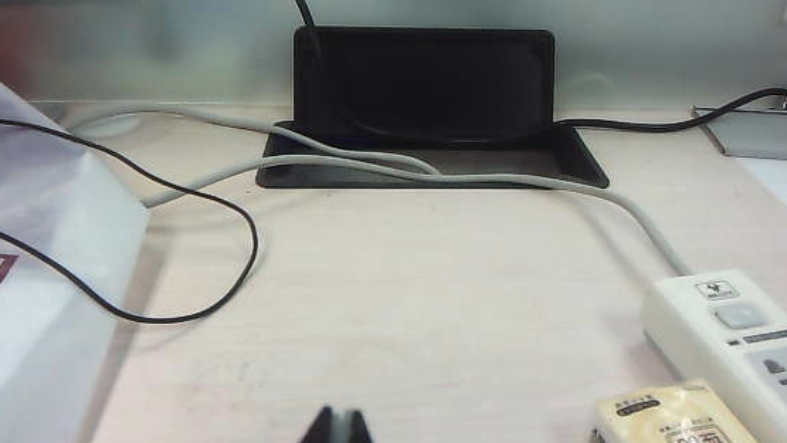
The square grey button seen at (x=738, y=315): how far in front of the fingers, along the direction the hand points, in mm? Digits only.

167

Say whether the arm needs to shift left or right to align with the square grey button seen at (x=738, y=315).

right

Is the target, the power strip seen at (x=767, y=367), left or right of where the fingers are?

right

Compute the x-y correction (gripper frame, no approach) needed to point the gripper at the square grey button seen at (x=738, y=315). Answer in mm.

164 right, 130 down

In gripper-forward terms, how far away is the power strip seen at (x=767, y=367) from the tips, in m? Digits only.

0.136

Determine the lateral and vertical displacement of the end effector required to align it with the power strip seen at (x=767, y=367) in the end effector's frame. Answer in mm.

163 right, 130 down

